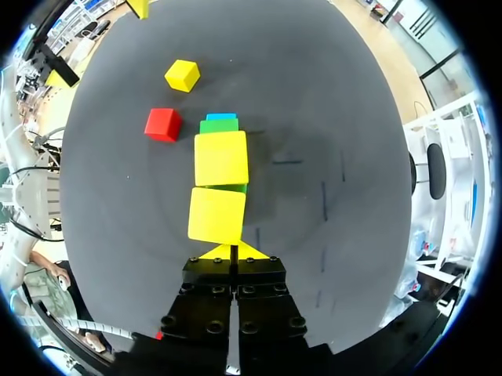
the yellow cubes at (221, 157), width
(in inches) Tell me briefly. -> To fit around the yellow cubes at (221, 157), the fingers should spread 1.2 in.
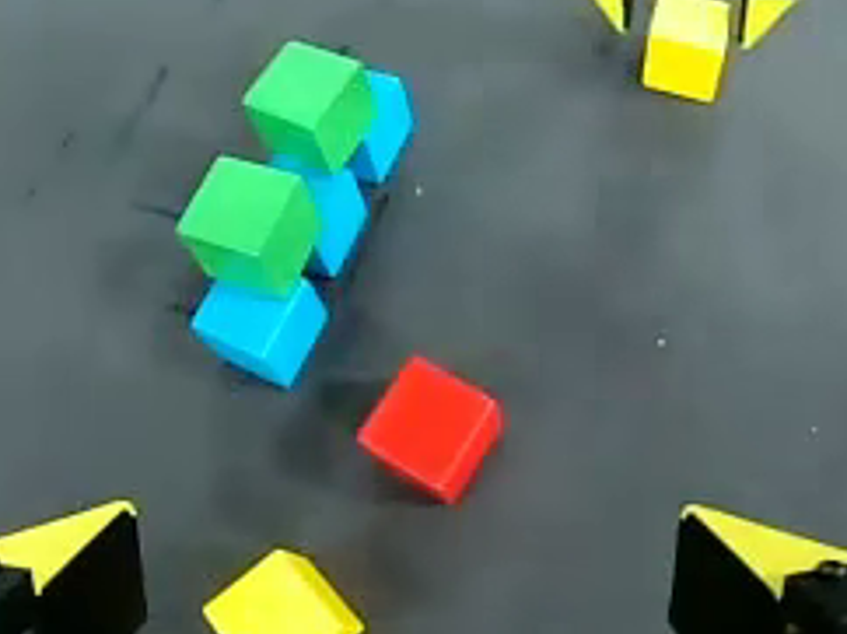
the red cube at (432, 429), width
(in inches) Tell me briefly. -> To fit around the red cube at (432, 429), the fingers should spread 1.4 in.
